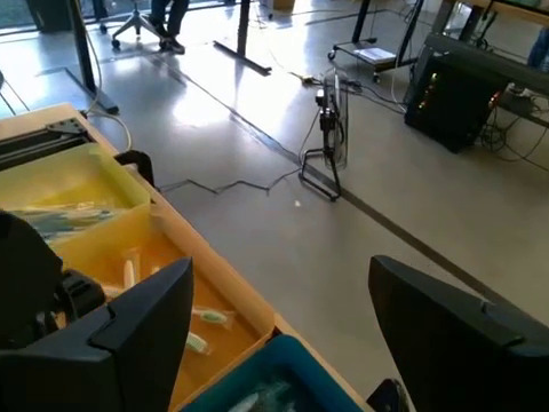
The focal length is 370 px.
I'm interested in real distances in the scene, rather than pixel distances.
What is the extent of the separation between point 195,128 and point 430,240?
60.54 inches

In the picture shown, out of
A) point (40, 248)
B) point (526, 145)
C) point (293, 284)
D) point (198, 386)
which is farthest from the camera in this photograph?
point (526, 145)

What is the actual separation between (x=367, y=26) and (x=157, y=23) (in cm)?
207.2

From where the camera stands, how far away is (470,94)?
8.039 feet

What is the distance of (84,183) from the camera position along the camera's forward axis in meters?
0.618

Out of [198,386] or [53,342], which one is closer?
[53,342]

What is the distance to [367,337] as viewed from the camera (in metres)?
1.460

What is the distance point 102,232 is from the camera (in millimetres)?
482

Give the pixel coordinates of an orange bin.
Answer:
(175, 251)

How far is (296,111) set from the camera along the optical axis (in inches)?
106.79

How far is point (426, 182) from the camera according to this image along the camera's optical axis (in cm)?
228.3

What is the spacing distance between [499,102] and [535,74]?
23.9 centimetres

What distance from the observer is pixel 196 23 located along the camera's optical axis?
3.698m

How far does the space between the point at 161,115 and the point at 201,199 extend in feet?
2.935

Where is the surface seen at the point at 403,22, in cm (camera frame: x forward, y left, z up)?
(409.2, -139.4, 200.1)

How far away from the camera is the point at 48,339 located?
0.058m

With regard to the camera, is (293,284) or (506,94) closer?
(293,284)

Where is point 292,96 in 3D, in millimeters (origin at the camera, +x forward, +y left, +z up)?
(2873, -132, 845)
